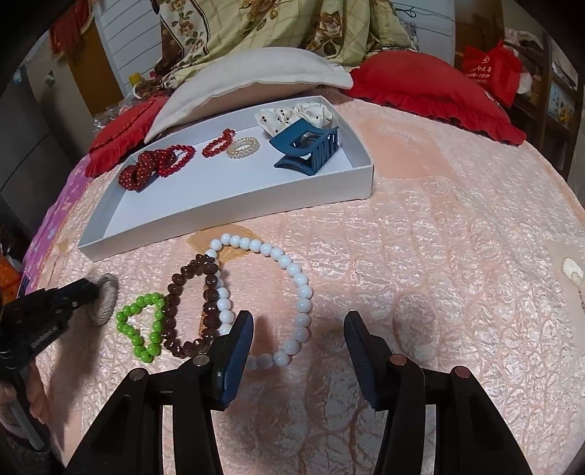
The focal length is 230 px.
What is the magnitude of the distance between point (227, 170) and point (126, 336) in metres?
0.204

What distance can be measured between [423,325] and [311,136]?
0.211 m

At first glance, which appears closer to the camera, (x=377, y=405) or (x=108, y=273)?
(x=377, y=405)

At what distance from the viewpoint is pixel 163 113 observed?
33.6 centimetres

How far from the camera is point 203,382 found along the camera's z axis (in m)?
0.067

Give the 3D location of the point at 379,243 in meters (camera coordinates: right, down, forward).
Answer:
(0.062, -0.012, 0.157)

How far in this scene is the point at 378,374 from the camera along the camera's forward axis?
69mm

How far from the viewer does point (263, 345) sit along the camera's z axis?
13.0cm

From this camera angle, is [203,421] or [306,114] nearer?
[203,421]

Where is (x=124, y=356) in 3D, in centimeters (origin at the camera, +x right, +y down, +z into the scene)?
(-14.0, 8.0, 13.4)

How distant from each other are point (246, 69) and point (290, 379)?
0.439 metres

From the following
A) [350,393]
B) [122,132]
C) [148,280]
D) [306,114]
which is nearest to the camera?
[350,393]

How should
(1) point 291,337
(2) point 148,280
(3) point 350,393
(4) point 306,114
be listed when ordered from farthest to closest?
1. (4) point 306,114
2. (2) point 148,280
3. (1) point 291,337
4. (3) point 350,393

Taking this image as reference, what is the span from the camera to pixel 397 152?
0.215 m

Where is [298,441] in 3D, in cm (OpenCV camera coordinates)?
(0.2, 10.1, 9.5)

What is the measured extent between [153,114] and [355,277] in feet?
1.813

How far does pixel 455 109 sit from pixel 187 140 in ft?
1.480

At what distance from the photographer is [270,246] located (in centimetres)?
16.6

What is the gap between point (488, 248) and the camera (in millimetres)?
137

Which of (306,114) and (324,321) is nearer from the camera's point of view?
(324,321)

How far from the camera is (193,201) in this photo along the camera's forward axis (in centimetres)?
21.8

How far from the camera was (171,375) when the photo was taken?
0.225 ft

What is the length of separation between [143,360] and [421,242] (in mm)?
228
